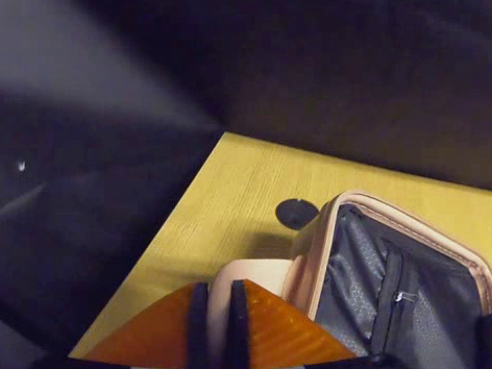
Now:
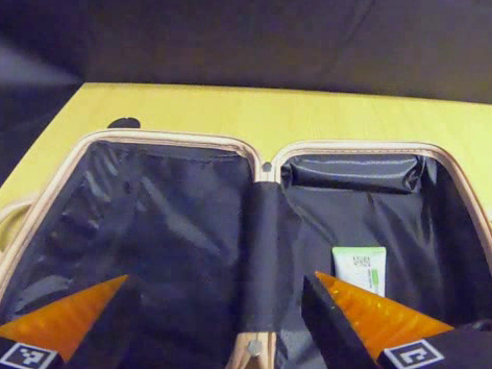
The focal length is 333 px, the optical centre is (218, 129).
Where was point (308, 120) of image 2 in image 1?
[484, 222]
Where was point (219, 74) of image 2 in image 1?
[415, 159]
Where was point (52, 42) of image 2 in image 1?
[223, 76]
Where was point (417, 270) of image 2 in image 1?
out of view
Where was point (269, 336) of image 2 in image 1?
out of view
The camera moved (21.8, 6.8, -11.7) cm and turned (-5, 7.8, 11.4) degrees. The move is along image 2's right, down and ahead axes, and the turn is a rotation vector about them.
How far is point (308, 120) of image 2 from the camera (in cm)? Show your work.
Same point in image 1: (484, 222)
Lens distortion: too large to triangulate
Depth: about 53.1 cm
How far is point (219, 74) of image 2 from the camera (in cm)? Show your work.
Same point in image 1: (415, 159)
Lens distortion: too large to triangulate
Depth: about 56.1 cm
